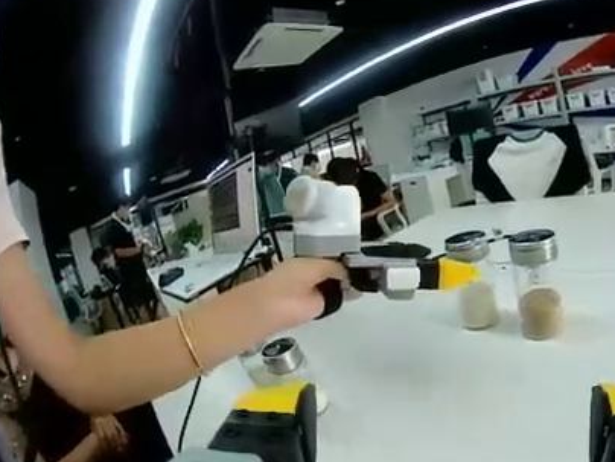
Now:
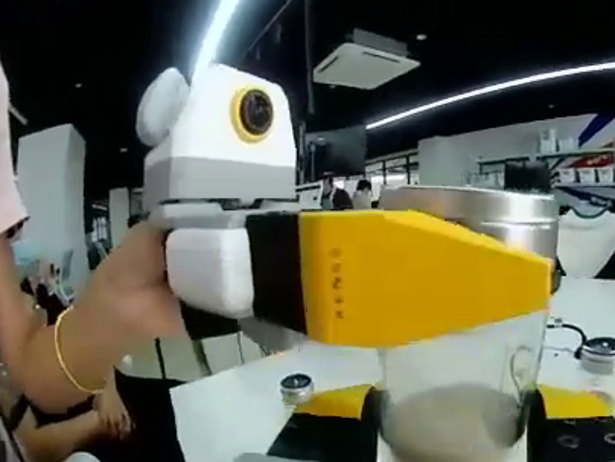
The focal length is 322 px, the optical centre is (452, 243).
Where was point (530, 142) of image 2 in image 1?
[469, 86]
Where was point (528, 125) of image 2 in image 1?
[465, 70]
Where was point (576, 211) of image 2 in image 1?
[513, 136]
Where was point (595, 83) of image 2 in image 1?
[526, 17]
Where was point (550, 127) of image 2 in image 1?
[486, 67]
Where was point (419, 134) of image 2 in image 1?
[356, 99]
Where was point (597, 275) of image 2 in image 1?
[545, 194]
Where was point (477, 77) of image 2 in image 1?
[404, 31]
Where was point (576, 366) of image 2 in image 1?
[526, 277]
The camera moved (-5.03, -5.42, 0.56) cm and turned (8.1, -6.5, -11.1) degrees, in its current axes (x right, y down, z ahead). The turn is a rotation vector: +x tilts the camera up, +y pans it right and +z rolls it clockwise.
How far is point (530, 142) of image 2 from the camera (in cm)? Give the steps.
Same point in image 1: (469, 86)
Lens distortion: too large to triangulate
Depth by eye ~ 529.6 cm
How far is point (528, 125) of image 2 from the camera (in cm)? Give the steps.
Same point in image 1: (465, 70)
Lens distortion: too large to triangulate
Depth by eye ~ 528.6 cm
